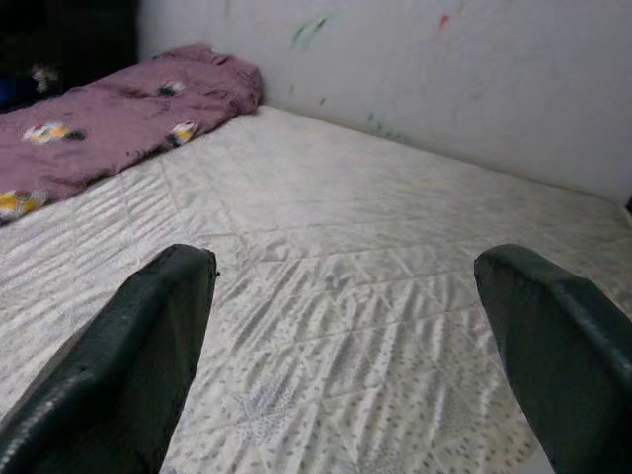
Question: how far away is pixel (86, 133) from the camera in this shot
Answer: about 100 cm

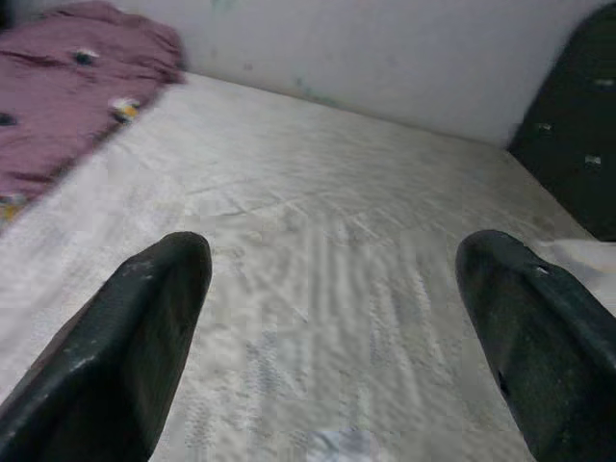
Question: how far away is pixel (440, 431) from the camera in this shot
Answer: about 49 cm

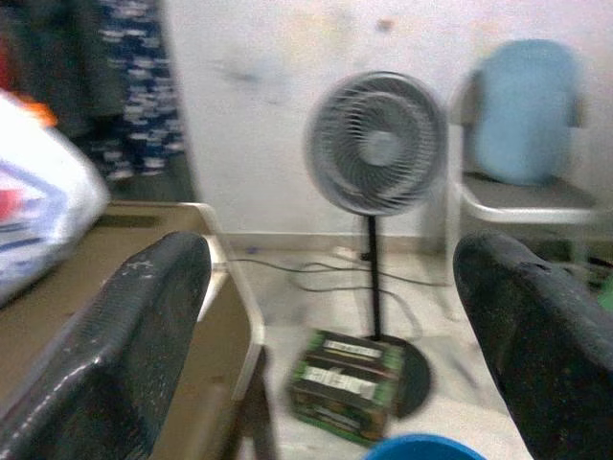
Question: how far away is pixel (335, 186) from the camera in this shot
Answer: about 74 cm

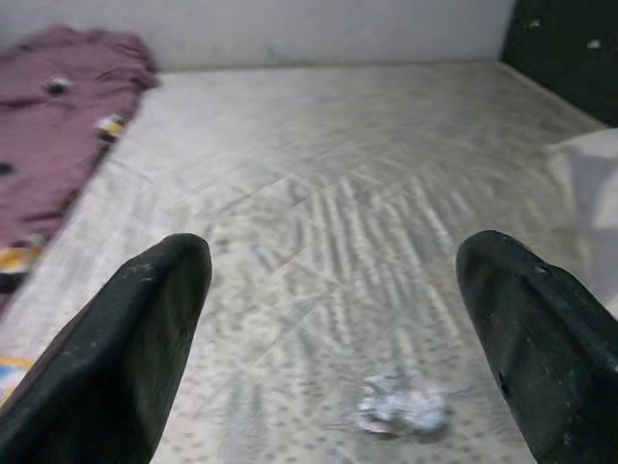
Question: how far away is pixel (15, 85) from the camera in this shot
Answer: about 105 cm

